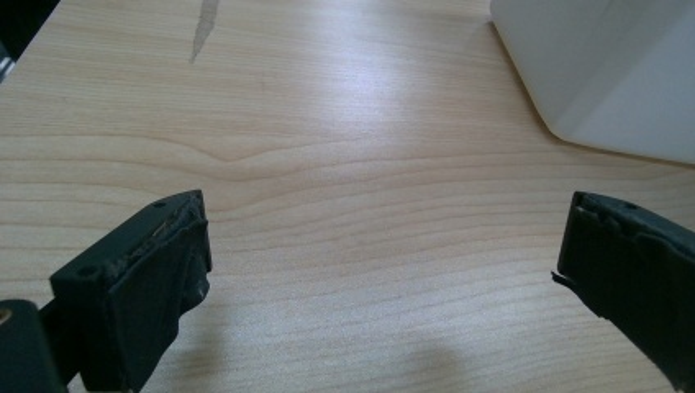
**Question:** Judge whether the white tub at column 605, row 74 lies more than 0.4 m away from the camera.
A: Yes B: No
**Answer:** B

**Question:** is the camera less than 0.4 m away from the spot at pixel column 269, row 85
A: No B: Yes
**Answer:** B

**Question:** Given 0.3 m, is the spot at pixel column 404, row 275 nearer the camera than that?
A: Yes B: No
**Answer:** A

